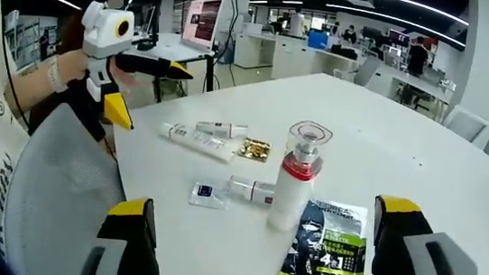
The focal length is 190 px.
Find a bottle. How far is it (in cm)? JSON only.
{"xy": [301, 165], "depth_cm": 18.9}
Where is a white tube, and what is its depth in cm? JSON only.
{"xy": [222, 149], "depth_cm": 37.9}
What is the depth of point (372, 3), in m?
4.162
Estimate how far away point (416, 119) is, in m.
0.693
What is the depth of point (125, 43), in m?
0.213
